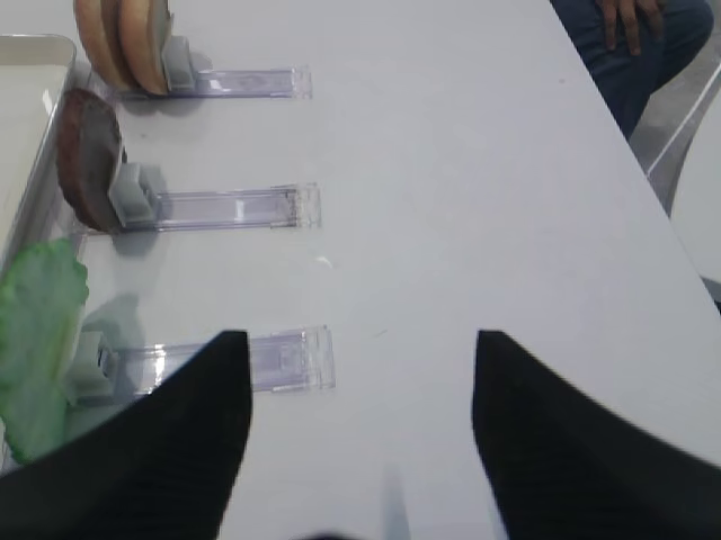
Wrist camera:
Relative to the camera, the lettuce leaf at pixel [39, 326] sits at a depth of 26.5 cm.
Distance from the claw tips to the patty at pixel [87, 158] is estimated at 27.6 cm.
